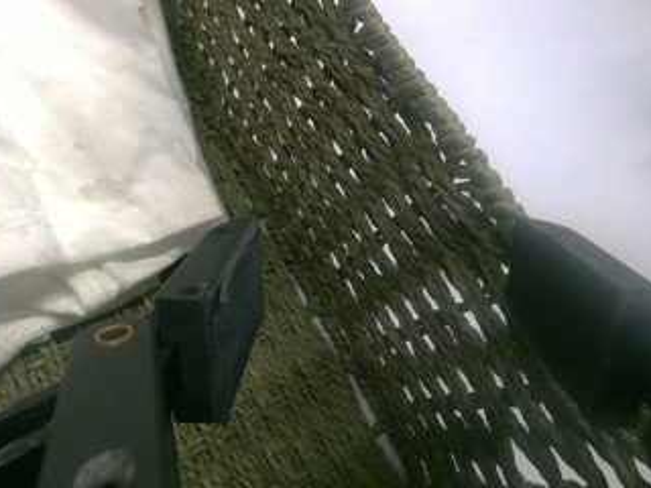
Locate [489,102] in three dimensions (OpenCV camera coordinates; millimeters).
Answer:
(120, -103, 317)

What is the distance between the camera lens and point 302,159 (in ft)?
0.546

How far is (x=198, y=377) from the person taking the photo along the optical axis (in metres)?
0.073

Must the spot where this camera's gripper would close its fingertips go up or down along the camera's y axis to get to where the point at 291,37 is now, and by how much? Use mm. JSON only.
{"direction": "up", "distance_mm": 70}

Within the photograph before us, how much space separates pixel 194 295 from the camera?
71 mm

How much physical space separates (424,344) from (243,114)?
12.3 centimetres

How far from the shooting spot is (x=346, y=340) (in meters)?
0.187

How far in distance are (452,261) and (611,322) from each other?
0.054 meters

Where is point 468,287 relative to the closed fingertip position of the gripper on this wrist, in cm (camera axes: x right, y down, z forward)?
(2.5, 1.0, 0.7)

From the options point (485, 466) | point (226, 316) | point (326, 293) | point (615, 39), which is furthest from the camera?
point (615, 39)

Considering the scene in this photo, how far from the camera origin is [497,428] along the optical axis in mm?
127

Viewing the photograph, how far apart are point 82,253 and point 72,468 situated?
123 mm

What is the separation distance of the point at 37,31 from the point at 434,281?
176 mm

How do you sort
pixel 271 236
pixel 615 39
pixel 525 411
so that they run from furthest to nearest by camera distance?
pixel 615 39, pixel 271 236, pixel 525 411

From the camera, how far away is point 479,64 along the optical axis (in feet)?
1.095

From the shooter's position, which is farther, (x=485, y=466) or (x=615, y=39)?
(x=615, y=39)

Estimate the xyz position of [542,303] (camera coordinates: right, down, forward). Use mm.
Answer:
(41, 11, 82)

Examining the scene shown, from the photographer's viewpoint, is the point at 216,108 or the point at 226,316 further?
the point at 216,108

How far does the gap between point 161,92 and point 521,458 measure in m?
0.191

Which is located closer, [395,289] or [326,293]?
[395,289]

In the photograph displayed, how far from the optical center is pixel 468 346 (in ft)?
0.413

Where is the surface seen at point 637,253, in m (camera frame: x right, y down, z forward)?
(0.219, 0.006, 0.299)

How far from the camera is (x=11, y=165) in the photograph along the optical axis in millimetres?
150

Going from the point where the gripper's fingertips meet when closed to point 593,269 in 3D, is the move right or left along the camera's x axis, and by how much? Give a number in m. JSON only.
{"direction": "right", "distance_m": 0.030}

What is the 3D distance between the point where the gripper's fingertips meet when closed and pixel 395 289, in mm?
38

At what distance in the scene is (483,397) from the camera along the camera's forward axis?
12.8cm

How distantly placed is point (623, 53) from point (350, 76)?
0.422 meters
